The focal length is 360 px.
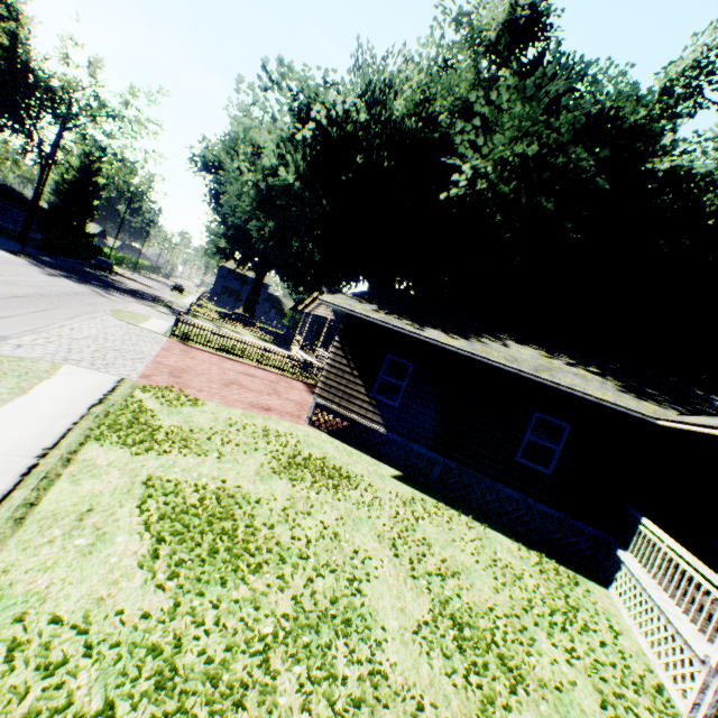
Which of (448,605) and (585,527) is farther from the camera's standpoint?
(585,527)

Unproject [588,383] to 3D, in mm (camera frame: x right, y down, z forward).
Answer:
(6555, 689, 10258)

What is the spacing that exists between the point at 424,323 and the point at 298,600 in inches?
367

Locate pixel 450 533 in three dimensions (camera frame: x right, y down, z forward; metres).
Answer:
(2.26, 4.31, 8.86)

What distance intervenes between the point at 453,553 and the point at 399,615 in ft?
9.76

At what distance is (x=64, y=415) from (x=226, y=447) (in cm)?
324

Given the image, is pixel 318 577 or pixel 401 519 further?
pixel 401 519

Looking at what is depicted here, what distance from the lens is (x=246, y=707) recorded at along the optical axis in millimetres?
3344

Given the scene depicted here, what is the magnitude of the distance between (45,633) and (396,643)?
3.93 meters

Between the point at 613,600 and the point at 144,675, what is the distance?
10114mm

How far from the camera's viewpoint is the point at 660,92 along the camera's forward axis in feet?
52.2

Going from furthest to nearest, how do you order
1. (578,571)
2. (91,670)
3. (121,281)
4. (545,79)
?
(121,281) → (545,79) → (578,571) → (91,670)

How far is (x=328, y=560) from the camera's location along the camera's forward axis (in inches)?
231

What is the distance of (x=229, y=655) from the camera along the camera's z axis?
12.4 ft

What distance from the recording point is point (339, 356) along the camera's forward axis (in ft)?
43.5

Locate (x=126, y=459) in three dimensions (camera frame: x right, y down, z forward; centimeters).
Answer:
(-428, 185, 661)

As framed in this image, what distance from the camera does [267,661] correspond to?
380cm

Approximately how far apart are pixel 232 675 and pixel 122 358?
11855mm

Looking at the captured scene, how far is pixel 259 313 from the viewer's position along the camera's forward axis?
74875 millimetres

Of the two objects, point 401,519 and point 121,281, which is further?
point 121,281

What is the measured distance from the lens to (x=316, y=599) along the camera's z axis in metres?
4.97

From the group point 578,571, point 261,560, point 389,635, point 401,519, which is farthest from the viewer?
point 578,571

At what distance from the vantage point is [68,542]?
4383 mm
